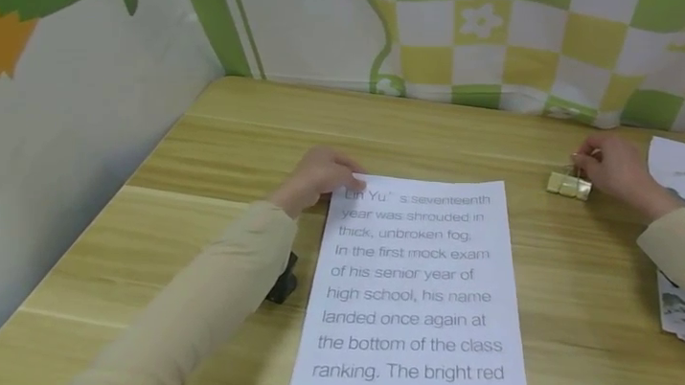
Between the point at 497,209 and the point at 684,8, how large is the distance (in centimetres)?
32.3

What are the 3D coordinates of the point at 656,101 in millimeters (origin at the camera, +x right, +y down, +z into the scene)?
(443, -140, 588)

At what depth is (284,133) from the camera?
2.212ft

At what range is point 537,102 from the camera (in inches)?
24.59

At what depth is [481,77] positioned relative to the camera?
2.073ft

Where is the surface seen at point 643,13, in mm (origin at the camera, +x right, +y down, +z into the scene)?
(330, -219, 451)

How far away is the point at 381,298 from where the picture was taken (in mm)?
497

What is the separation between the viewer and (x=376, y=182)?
0.582m

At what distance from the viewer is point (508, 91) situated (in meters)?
0.636

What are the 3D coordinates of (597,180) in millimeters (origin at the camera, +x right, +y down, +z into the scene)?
(278, -13, 477)

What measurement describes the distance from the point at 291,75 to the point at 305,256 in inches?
13.35

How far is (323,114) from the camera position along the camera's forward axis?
68.9 centimetres

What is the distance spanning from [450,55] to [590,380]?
1.476ft

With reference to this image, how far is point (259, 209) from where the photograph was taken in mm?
428

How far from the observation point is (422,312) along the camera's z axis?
0.479 meters
